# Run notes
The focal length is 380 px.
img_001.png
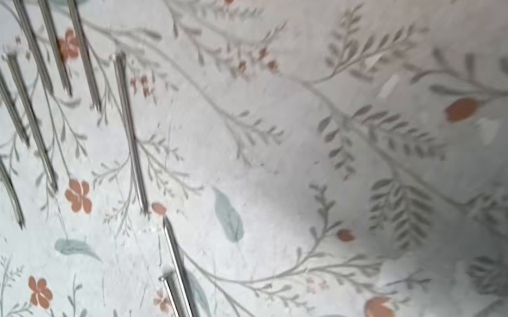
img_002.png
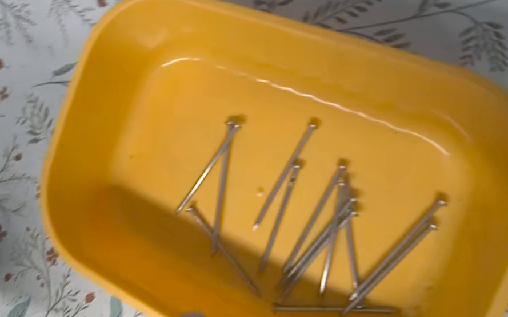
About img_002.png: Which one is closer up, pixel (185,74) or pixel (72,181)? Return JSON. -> {"answer": "pixel (72,181)"}
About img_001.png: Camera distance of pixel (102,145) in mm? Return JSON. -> {"answer_mm": 196}
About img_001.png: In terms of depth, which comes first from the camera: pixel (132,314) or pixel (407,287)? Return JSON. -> {"answer": "pixel (407,287)"}
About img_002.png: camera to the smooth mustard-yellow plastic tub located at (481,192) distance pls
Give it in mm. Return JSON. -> {"answer_mm": 232}
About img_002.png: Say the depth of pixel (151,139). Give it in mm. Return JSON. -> {"answer_mm": 284}
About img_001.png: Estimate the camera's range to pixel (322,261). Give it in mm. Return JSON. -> {"answer_mm": 174}
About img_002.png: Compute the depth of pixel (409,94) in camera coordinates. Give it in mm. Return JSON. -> {"answer_mm": 224}
